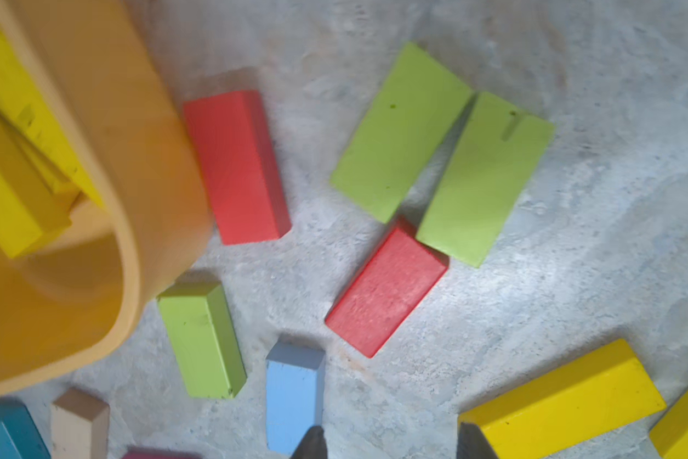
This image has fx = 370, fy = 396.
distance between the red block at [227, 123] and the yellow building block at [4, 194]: 10 centimeters
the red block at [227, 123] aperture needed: 3 centimeters
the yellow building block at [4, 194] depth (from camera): 16 centimeters
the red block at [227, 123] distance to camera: 15 centimeters
